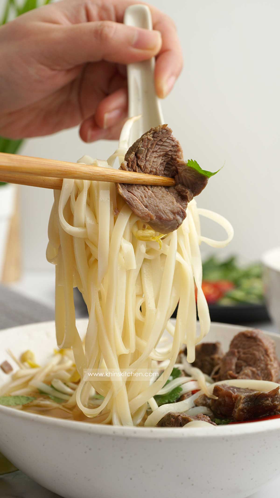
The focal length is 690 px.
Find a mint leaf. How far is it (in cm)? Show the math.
Location: (200, 169)
Edges: (186, 163), (215, 174)
Span in pixels = sqrt((215 - 186)^2 + (174 - 163)^2) = 31 px
Real span: about 1.4 cm
Distance = focal length * real span / span in pixels = 690 * 1.4 / 31 = 31.2 cm
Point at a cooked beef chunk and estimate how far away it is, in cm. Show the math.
Location: (161, 164)
Edges: (153, 128), (168, 232)
Span in pixels = sqrt((168 - 153)^2 + (232 - 128)^2) = 105 px
Real span: about 4.9 cm
Distance = focal length * real span / span in pixels = 690 * 4.9 / 105 = 32.2 cm
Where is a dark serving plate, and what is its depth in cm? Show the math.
Location: (236, 313)
Edges: (173, 313), (267, 313)
Span in pixels = 267 - 173 = 94 px
Real span: about 8.3 cm
Distance = focal length * real span / span in pixels = 690 * 8.3 / 94 = 60.9 cm
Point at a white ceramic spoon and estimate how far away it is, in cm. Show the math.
Location: (142, 80)
Edges: (138, 5), (144, 132)
Span in pixels = sqrt((144 - 138)^2 + (132 - 5)^2) = 127 px
Real span: about 7.7 cm
Distance = focal length * real span / span in pixels = 690 * 7.7 / 127 = 41.8 cm
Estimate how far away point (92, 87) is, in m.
0.520
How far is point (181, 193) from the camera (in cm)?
32.3
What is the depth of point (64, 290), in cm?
32.8
